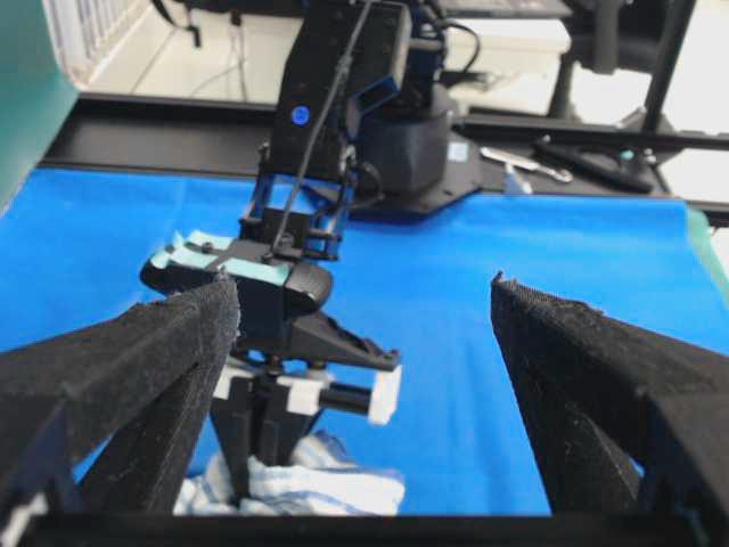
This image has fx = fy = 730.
- Does the spot at pixel (114, 206) appear closer to the camera than the spot at pixel (154, 296) in this picture?
- Nope.
- Pick the farther one: the spot at pixel (260, 253) or the spot at pixel (361, 141).
- The spot at pixel (361, 141).
- Please estimate how far the spot at pixel (590, 99) lies from the spot at pixel (154, 296).
- 1.998 m.
- How much further from the lens than the spot at pixel (76, 512) is the spot at pixel (371, 157)?
- 0.628 m.
- what depth is the spot at pixel (590, 99) at
- 2.299 m.
- Work out how far the spot at pixel (260, 253) is from the spot at pixel (114, 206).
- 0.440 m.
